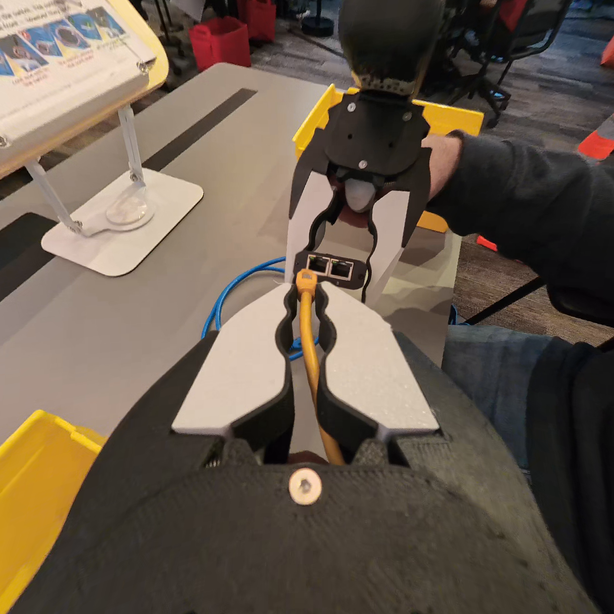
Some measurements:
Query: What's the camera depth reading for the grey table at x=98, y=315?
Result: 0.348 metres
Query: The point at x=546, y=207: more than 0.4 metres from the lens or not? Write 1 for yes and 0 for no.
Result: 0
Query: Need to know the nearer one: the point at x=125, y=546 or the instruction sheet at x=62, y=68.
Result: the point at x=125, y=546
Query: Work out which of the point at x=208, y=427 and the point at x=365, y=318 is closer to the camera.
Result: the point at x=208, y=427
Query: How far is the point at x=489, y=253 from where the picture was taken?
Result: 1.372 metres
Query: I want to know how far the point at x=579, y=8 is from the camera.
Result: 3.751 metres
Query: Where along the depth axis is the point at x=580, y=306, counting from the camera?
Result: 0.308 metres
